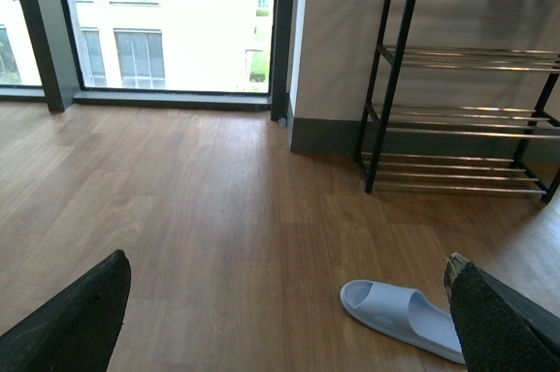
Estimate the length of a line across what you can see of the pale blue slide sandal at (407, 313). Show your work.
Physical size ≈ 9.0 cm
Edges: (398, 338), (417, 289)
Apparent size = √((417 − 398)² + (338 − 289)²) = 53 px
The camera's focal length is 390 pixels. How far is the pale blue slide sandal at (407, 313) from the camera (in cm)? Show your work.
Distance from the camera = focal length × physical size / apparent size = 390 × 9.0 / 53 = 66.2 cm
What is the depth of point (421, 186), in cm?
106.7
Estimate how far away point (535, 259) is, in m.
0.833
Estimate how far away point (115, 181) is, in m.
1.078
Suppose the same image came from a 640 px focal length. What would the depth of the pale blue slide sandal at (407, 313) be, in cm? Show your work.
Distance from the camera = focal length × physical size / apparent size = 640 × 9.0 / 53 = 108.7 cm
